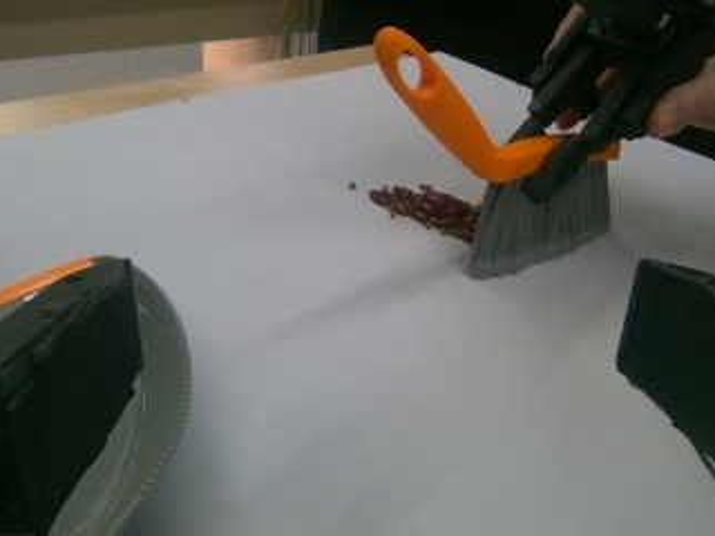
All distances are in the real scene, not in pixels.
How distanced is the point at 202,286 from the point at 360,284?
87 mm

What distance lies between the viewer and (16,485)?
59 millimetres

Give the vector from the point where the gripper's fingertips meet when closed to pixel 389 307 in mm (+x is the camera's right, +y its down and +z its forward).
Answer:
(14, 19, 153)

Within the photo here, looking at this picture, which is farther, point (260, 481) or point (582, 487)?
point (582, 487)

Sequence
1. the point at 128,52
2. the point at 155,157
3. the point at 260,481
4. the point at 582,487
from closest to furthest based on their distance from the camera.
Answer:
the point at 260,481
the point at 582,487
the point at 155,157
the point at 128,52

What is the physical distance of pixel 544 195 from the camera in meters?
0.297

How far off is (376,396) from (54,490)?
0.534 ft

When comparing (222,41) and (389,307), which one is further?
(222,41)

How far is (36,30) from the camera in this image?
122.6 centimetres

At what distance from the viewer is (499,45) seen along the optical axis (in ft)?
3.377

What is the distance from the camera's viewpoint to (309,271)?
27.6cm

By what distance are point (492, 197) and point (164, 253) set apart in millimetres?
194

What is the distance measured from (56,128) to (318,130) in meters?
0.205

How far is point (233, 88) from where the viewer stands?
492 mm

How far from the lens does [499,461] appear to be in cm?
20.4

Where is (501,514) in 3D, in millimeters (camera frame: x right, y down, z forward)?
(54, 94, 186)

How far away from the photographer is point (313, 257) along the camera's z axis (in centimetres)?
28.6

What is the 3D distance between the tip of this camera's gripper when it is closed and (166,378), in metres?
0.107

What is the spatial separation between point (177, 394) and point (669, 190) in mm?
457

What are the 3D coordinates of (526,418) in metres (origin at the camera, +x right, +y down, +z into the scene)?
(0.076, 0.068, 0.224)

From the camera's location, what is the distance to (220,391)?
204 millimetres

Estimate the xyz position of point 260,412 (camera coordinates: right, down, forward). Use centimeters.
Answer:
(-4.1, 6.0, 20.1)

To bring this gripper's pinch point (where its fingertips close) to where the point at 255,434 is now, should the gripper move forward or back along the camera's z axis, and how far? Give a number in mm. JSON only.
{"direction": "forward", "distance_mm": 81}

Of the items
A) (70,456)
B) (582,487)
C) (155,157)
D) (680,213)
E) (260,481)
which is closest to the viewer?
(70,456)

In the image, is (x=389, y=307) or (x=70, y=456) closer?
(x=70, y=456)

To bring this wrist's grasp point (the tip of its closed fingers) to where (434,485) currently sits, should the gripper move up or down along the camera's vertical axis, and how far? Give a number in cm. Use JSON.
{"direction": "down", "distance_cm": 8.3}

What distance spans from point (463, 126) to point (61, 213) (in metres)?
0.235
